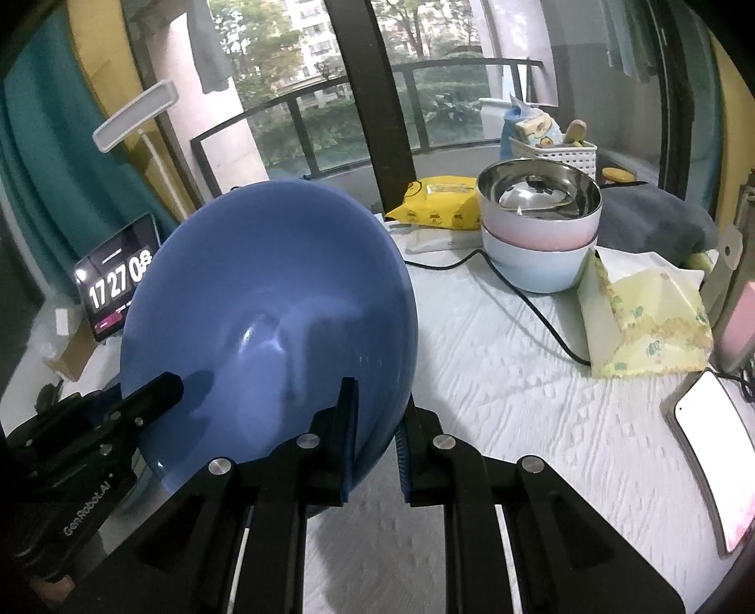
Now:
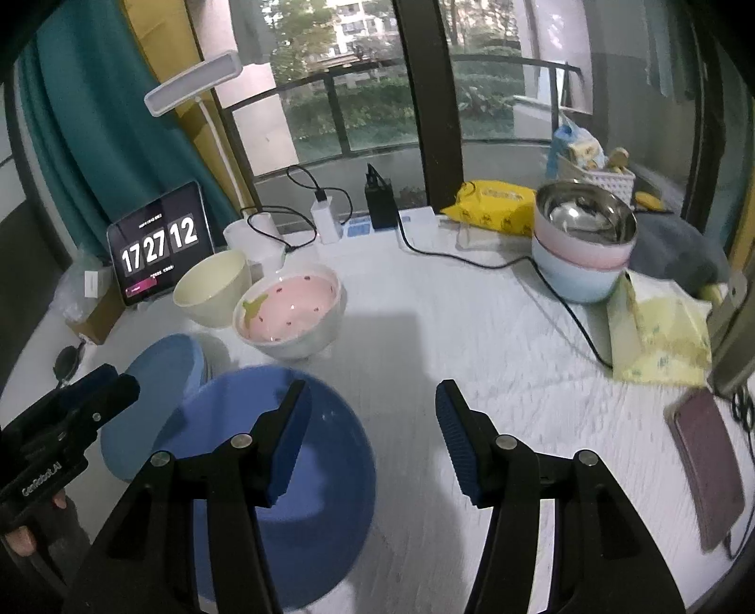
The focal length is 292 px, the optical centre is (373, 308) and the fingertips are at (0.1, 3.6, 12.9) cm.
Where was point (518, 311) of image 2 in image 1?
[474, 313]
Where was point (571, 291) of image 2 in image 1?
[531, 281]
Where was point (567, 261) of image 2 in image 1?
[521, 246]
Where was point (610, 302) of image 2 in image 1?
[581, 288]
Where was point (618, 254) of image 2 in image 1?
[582, 230]
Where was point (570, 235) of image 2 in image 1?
[522, 217]
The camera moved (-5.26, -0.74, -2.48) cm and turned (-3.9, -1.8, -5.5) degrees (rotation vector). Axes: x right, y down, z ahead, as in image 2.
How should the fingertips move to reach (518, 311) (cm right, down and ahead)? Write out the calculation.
Same point in image 1: (474, 313)
Lens distortion: too large to triangulate
Estimated depth ≈ 28.3 cm
Right of the camera ≈ 15.5 cm
Down from the camera ≈ 0.3 cm
From the fingertips = (right, down, depth) - fingertips = (15.5, 0.3, 28.3) - (0.1, 3.6, 12.9) = (15.4, -3.3, 15.4) cm
Would closing now pinch that exact spot? no
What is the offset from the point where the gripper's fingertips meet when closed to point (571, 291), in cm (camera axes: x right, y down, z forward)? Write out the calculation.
Same point in image 1: (531, 281)
Lens distortion: too large to triangulate
Estimated depth ≈ 24.2 cm
Right of the camera ≈ 19.7 cm
Down from the camera ≈ -1.7 cm
From the fingertips = (right, down, depth) - fingertips = (19.7, -1.7, 24.2) - (0.1, 3.6, 12.9) = (19.6, -5.3, 11.3) cm
Would closing now pinch that exact spot? no
